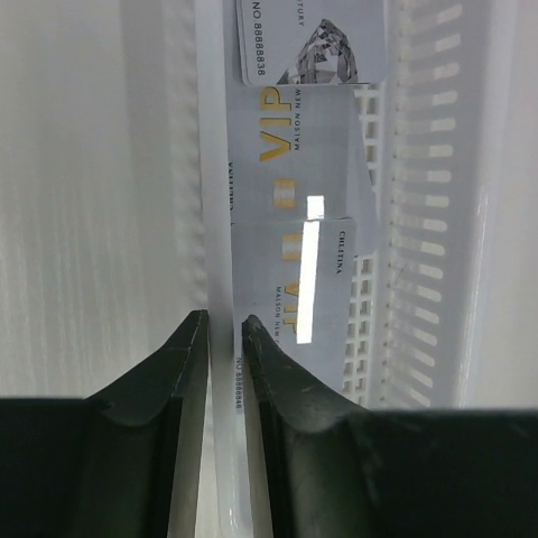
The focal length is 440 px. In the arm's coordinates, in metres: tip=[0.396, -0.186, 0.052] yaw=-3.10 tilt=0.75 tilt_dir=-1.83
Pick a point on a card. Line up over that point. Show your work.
Card: pixel (295, 42)
Going straight down, the gripper lands at: (222, 326)
Gap right in the picture: about 0.029 m
Gap up in the picture: about 0.097 m
Picture right, in the arm's axes = (cos(yaw), sin(yaw)) = (cos(-3.10), sin(-3.10)) = (-0.999, -0.042)
Picture up, in the arm's axes = (-sin(yaw), cos(yaw)) = (0.042, -0.999)
Move = gap right * picture right + gap up * picture up = 0.029 * (-0.999, -0.042) + 0.097 * (0.042, -0.999) = (-0.025, -0.098) m
Goal = tip + move = (0.396, -0.186) + (-0.025, -0.098) = (0.371, -0.284) m
Distance to move = sqrt((-0.025)^2 + (-0.098)^2) = 0.101 m
Lined up before the move (within 0.02 m)? 0.101 >= 0.02, so no
